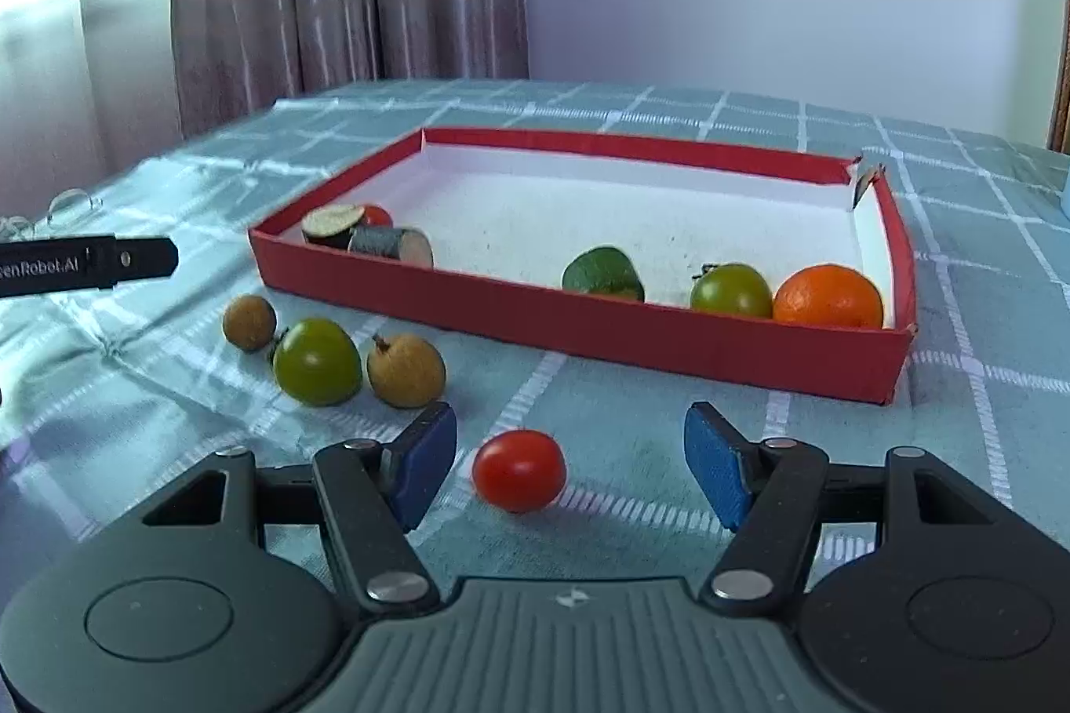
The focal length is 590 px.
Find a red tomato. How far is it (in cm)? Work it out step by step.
Location: (518, 468)
Endpoints: (472, 471), (565, 471)
Size in the image = 565 − 472 = 93 px
True size ≈ 2.7 cm
Depth = focal length × true size / size in the image = 590 × 2.7 / 93 = 17.1 cm
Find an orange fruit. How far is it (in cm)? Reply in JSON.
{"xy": [823, 294], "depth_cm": 20.4}
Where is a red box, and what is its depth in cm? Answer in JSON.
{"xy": [793, 206], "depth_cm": 35.2}
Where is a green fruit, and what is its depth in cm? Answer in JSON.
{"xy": [313, 358], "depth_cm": 20.2}
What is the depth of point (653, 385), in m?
0.221
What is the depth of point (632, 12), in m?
1.223
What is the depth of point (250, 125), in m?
0.638
